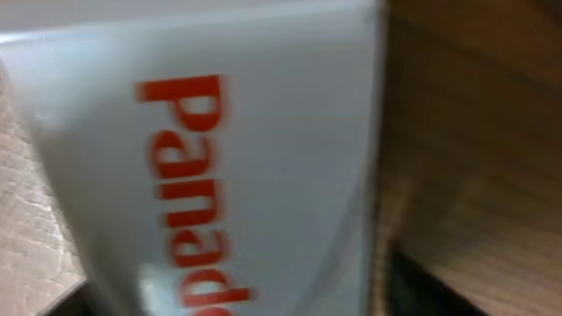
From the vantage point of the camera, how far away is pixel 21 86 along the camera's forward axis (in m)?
0.052

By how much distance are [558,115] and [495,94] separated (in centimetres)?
1.3

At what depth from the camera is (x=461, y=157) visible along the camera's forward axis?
8.6 cm

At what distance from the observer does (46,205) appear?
8.8 centimetres

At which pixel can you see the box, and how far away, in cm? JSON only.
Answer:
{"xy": [213, 156], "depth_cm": 6.1}

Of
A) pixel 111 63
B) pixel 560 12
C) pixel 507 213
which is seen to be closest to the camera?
pixel 111 63

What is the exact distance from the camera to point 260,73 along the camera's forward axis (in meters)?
0.056

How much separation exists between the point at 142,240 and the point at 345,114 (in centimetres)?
3.8

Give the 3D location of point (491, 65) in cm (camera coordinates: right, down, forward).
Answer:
(3.8, -1.7, 7.7)

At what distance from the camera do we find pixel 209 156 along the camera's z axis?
6.0 cm

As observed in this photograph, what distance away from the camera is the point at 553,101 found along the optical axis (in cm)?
8.1

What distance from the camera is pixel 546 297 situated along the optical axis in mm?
106

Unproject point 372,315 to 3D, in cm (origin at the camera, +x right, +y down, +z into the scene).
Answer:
(2.3, 3.9, 10.8)

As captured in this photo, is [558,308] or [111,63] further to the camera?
[558,308]

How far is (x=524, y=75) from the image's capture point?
0.256ft

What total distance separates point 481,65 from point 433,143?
1.7 cm

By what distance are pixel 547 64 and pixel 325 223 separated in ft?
0.161

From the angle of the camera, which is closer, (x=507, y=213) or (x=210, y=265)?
(x=210, y=265)
